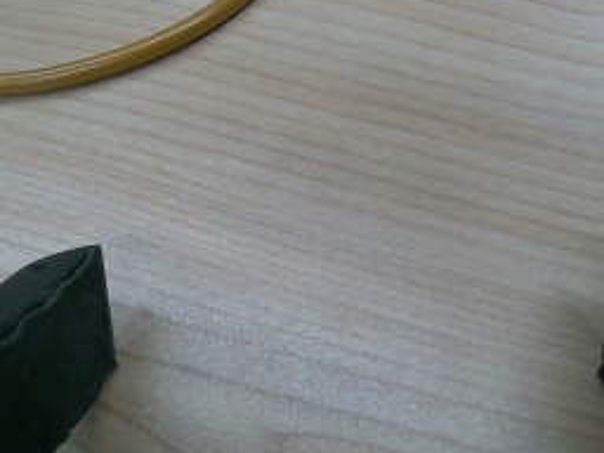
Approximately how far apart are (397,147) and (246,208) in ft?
0.15

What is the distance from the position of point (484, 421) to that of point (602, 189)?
0.07m

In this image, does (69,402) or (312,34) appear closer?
(69,402)

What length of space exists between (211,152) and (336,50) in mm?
52

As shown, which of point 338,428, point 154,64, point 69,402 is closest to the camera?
point 69,402

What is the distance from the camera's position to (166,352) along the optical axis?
122 mm

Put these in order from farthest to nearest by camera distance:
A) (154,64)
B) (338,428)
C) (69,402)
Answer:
(154,64)
(338,428)
(69,402)

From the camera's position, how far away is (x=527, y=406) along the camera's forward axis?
4.48 inches

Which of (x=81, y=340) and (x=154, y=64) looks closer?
(x=81, y=340)

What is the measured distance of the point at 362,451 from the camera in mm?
111

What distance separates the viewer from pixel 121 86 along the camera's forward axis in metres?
0.16

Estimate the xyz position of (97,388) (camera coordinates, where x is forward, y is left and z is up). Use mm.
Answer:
(93, 37, -29)

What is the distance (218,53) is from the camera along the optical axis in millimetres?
162

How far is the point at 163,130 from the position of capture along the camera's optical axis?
151 millimetres

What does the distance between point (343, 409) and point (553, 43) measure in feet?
0.41

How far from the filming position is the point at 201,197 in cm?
14.1

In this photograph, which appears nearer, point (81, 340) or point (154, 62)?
point (81, 340)

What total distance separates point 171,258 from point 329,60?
0.08 meters

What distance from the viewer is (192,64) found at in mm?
161

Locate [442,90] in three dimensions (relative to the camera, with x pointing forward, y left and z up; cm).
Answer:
(15.1, -4.2, 4.0)

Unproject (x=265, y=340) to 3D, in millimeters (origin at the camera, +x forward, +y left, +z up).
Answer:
(122, 9, -27)

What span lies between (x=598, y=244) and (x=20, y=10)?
194 mm

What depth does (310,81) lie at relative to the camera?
15.6cm
